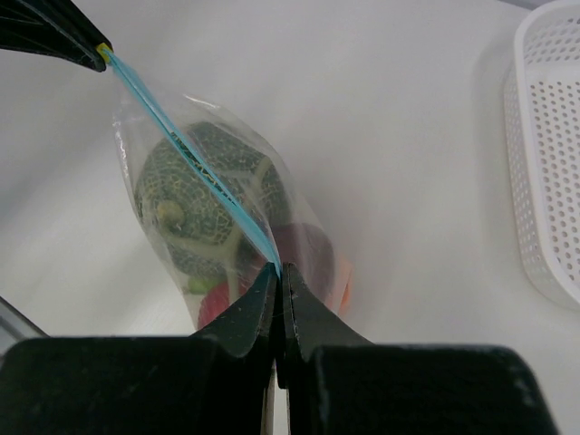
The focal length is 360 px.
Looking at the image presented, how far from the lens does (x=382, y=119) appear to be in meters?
0.461

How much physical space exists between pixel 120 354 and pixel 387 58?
54.0cm

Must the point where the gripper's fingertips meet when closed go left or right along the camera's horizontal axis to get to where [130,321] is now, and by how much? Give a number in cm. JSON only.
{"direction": "left", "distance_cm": 18.0}

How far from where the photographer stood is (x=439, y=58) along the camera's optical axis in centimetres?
48.4

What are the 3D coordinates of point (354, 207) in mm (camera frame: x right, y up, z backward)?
(77, 16, -424)

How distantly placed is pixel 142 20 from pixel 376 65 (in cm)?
38.6

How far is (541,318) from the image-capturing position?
361 millimetres

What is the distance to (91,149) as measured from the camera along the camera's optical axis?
1.625ft

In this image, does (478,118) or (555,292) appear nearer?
(555,292)

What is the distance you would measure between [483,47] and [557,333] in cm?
37.5

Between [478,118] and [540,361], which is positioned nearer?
[540,361]

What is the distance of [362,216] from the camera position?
0.419 m

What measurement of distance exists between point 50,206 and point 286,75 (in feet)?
1.211

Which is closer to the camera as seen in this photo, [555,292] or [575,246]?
[555,292]

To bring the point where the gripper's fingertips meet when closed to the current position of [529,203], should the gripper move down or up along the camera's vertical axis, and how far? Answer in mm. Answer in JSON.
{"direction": "up", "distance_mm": 37}

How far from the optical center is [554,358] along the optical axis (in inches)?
13.68

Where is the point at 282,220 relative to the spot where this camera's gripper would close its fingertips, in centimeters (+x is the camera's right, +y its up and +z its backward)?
(-0.1, 2.0, -7.2)

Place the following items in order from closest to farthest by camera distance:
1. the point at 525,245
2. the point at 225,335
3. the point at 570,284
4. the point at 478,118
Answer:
the point at 225,335 → the point at 570,284 → the point at 525,245 → the point at 478,118

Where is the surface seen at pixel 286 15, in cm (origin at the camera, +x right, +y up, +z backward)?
(-0.5, 31.5, -54.2)

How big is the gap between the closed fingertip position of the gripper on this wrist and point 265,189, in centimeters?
8.7

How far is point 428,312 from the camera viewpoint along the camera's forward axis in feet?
1.231

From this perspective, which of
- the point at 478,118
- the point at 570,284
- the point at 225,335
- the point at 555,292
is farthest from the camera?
the point at 478,118

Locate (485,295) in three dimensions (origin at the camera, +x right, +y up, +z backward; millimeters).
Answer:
(208, -80, -374)

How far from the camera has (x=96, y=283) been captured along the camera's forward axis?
42.8cm

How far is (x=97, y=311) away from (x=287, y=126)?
328 millimetres

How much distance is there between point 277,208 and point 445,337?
10.02 inches

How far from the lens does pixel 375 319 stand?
0.378 m
